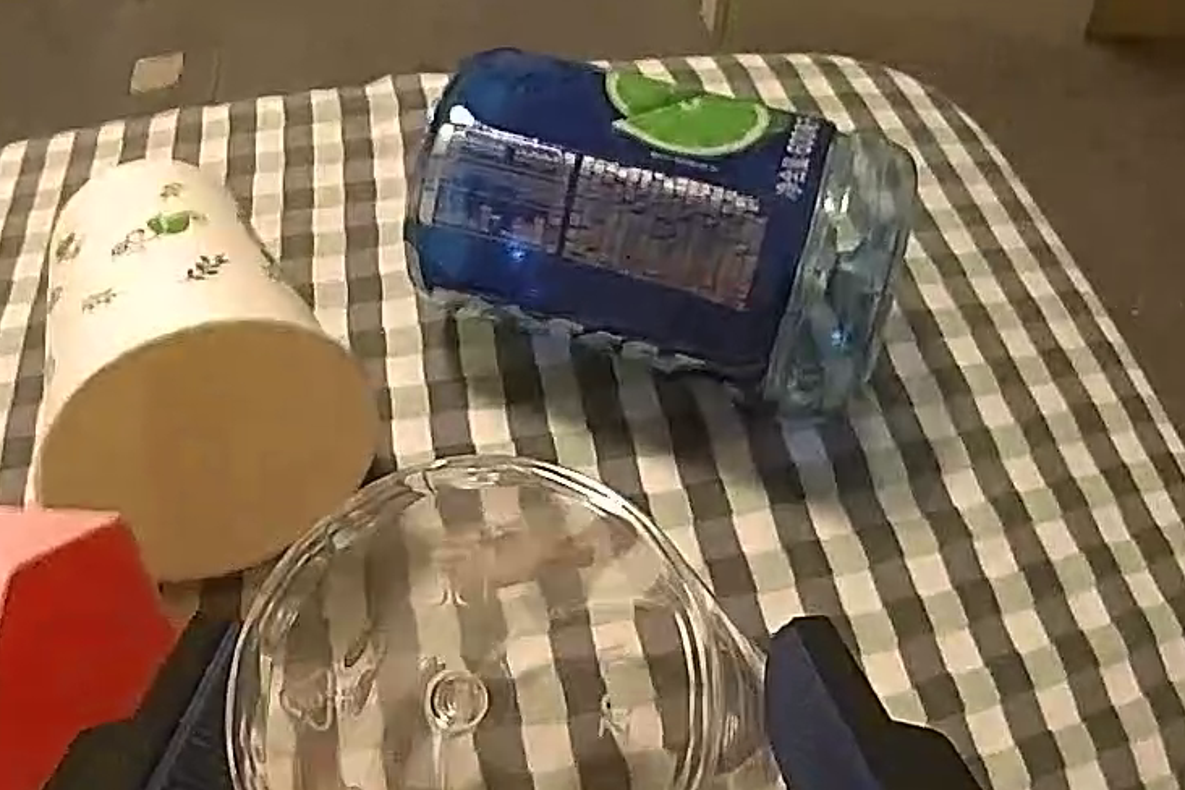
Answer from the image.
Input: Suppose a detector swapped the horizontal pixel positions of the blue plastic bottle at (703,232) and the white paper cup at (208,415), with x growing rightward. Would the x-value it gives the white paper cup be too large or too small?
A. too small
B. too large
Output: B. too large
Input: Sorting the blue plastic bottle at (703,232) and the white paper cup by pixel row counted from the top, smallest first, which ends up first in the list: the blue plastic bottle at (703,232) or the white paper cup?
A. the blue plastic bottle
B. the white paper cup
Output: A. the blue plastic bottle
Input: If the blue plastic bottle at (703,232) were moved halfway toward the white paper cup, would it then be right of the white paper cup in the camera's view?
A. yes
B. no
Output: A. yes
